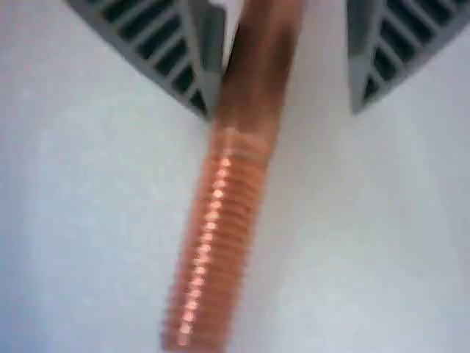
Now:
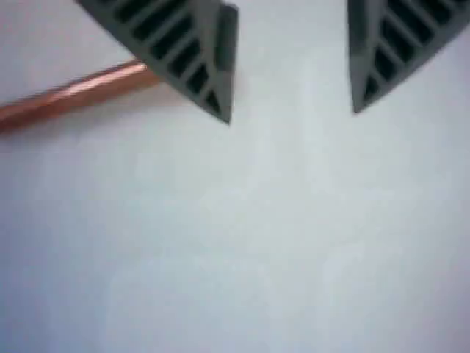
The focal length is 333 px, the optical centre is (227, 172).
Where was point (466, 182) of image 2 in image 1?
out of view
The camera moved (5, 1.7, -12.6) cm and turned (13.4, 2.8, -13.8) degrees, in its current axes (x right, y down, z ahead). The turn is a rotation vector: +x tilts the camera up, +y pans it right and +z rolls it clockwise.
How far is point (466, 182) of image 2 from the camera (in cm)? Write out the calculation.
In image 1: out of view, so can't triangulate
Depth by eye ≈ 21.8 cm
